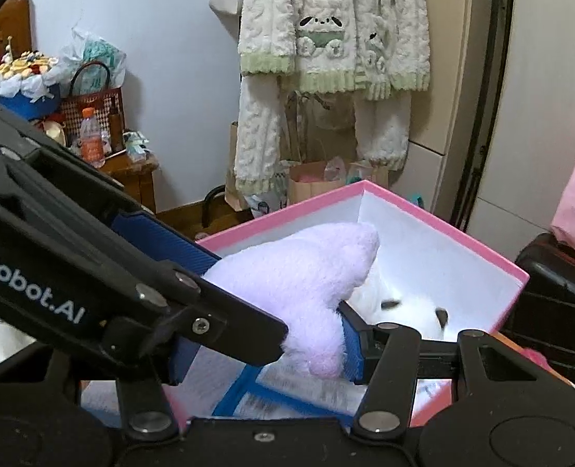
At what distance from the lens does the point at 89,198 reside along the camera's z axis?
0.489 feet

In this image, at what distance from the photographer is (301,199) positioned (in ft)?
3.804

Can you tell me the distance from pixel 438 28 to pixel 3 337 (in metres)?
1.367

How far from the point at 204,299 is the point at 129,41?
137.4 centimetres

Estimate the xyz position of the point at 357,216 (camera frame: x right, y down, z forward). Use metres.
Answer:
(0.080, -0.019, 0.439)

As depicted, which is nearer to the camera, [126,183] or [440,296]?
[440,296]

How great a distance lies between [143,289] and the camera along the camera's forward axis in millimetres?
76

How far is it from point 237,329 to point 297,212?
10.29 inches

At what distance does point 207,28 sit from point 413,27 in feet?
2.598

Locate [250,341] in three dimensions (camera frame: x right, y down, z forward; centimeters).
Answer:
(-1.1, 3.4, 11.7)

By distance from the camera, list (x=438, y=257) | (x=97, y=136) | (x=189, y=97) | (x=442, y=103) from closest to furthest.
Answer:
(x=438, y=257), (x=97, y=136), (x=442, y=103), (x=189, y=97)

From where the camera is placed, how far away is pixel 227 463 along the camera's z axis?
50 millimetres

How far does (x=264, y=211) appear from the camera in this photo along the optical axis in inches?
54.80

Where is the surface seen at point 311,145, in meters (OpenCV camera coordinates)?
(0.099, -0.356, 1.541)

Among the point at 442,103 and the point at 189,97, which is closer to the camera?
the point at 442,103

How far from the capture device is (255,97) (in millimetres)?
935

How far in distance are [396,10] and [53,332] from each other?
44.28 inches

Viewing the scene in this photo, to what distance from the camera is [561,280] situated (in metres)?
0.693

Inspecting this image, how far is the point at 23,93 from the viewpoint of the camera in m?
0.843

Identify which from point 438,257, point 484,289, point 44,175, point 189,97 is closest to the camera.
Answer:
point 44,175

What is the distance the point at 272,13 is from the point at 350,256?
792mm

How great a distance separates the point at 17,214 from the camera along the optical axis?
6.8 cm

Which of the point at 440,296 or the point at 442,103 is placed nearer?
the point at 440,296
